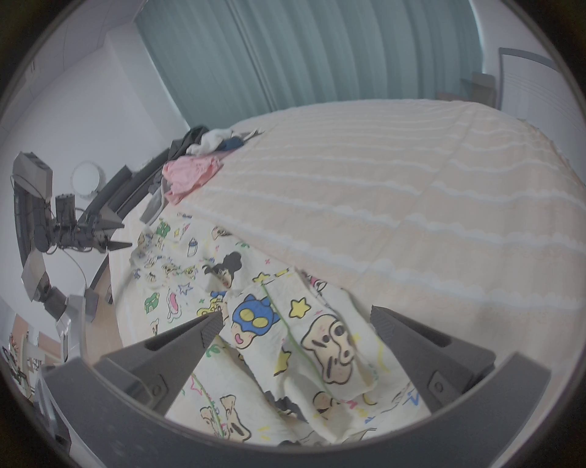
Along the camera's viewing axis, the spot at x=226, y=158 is 57.7 centimeters out.
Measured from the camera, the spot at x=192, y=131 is 52.5 centimeters away.
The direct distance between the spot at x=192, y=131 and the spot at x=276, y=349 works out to 78.6 centimeters.
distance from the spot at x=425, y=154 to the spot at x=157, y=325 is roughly 58.8 centimeters
